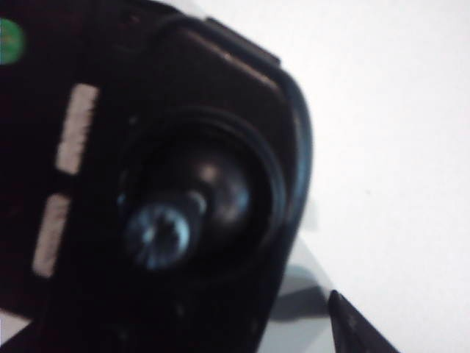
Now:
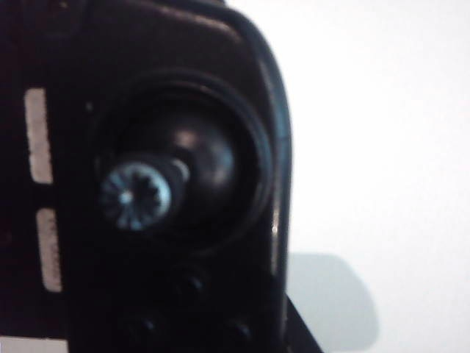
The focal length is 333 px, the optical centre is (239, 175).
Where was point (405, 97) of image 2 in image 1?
out of view
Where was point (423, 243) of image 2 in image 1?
out of view
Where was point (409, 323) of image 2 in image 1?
out of view
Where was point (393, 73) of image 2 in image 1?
out of view
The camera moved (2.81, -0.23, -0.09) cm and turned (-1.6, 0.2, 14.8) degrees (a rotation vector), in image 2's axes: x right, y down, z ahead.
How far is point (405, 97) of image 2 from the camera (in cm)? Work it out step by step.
In image 1: out of view, so can't triangulate
Depth ≈ 9.4 cm
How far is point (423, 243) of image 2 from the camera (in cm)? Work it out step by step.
In image 1: out of view, so can't triangulate
Depth ≈ 10.6 cm
